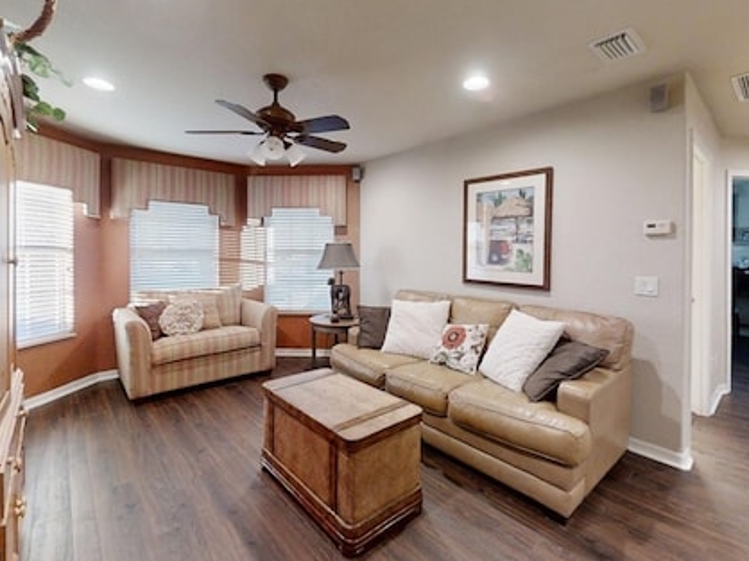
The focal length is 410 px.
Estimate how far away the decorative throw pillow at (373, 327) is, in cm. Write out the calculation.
Endpoints: (373, 306), (373, 349)
Real size: about 38.5 cm
Size in the image = 349 - 306 = 43 px
Depth = focal length * real size / size in the image = 410 * 38.5 / 43 = 367.1 cm
